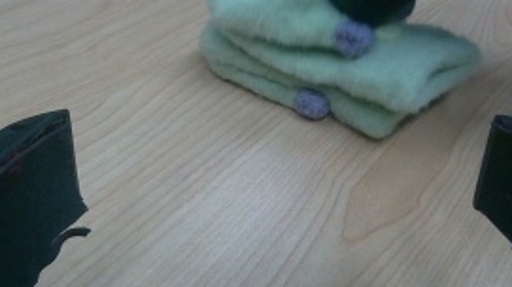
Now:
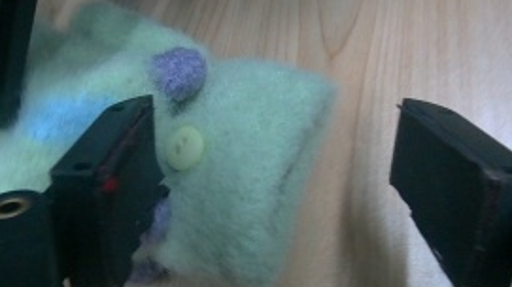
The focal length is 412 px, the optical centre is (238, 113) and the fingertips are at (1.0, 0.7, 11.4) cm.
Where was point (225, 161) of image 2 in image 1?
[387, 62]
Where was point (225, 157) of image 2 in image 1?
[387, 61]
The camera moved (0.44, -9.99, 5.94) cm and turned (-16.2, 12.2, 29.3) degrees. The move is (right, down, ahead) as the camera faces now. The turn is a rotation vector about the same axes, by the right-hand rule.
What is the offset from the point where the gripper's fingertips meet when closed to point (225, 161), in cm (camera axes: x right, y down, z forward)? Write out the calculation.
Same point in image 1: (387, 62)
Lens distortion: small
With the camera's turn undone = (387, 62) rotated by (16.2, -12.2, -29.3) degrees = (231, -104)
Shift in y = -104 - 161 = -265 px
Pixels from centre = -104 - 113 = -217 px
Depth = (focal length * move down - pixels from centre * move ahead) / shift = (412 * (-9.99) - (-217) * 5.94) / (-265) = (-4115.88 - (-1288.98)) / (-265) = -2826.9 / (-265) = 10.7 cm
Right of the camera = (x - centre x) * depth / focal length = (225 - 238) * 10.7 / 412 = -0.3 cm
Down from the camera = (y - centre y) * depth / focal length = (161 - 113) * 10.7 / 412 = 1.2 cm
From the fingertips = (right, down, depth) - fingertips = (-0.3, 1.2, 10.7) - (1.0, 0.7, 11.4) = (-1.3, 0.5, -0.7) cm
Between the fingers? yes
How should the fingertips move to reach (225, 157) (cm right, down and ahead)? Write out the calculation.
Same point in image 1: (387, 61)
Lens distortion: small
With the camera's turn undone = (387, 61) rotated by (16.2, -12.2, -29.3) degrees = (230, -105)
Shift in y = -105 - 157 = -262 px
Pixels from centre = -105 - 113 = -218 px
Depth = (focal length * move down - pixels from centre * move ahead) / shift = (412 * (-9.99) - (-218) * 5.94) / (-262) = (-4115.88 - (-1294.92)) / (-262) = -2820.96 / (-262) = 10.8 cm
Right of the camera = (x - centre x) * depth / focal length = (225 - 238) * 10.8 / 412 = -0.3 cm
Down from the camera = (y - centre y) * depth / focal length = (157 - 113) * 10.8 / 412 = 1.2 cm
From the fingertips = (right, down, depth) - fingertips = (-0.3, 1.2, 10.8) - (1.0, 0.7, 11.4) = (-1.3, 0.5, -0.6) cm
Between the fingers? yes
